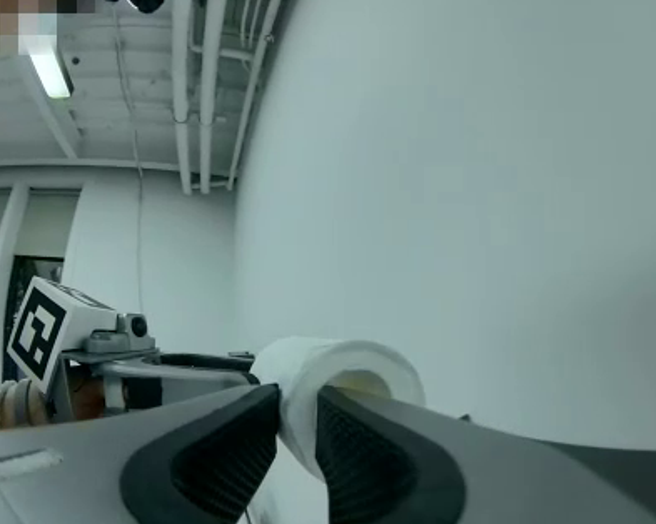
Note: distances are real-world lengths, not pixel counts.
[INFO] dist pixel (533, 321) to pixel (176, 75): 166.1 cm
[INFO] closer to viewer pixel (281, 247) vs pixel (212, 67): Pixel (281, 247)
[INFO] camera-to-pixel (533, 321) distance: 13.7 cm
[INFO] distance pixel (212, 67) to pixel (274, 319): 131.7 cm
